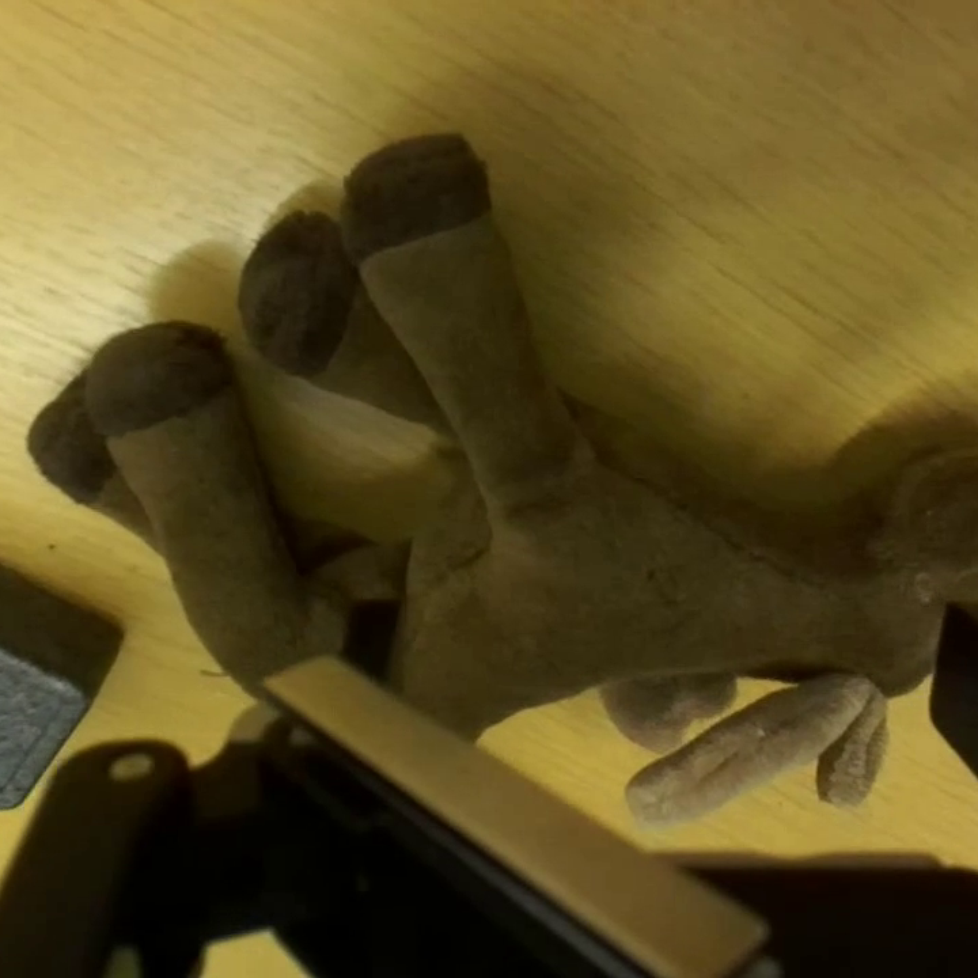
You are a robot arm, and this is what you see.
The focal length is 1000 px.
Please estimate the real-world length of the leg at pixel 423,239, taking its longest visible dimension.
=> about 3 inches
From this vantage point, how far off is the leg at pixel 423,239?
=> about 7 inches
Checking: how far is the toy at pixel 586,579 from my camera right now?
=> about 8 inches
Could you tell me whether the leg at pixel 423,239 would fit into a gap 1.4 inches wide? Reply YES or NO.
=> YES
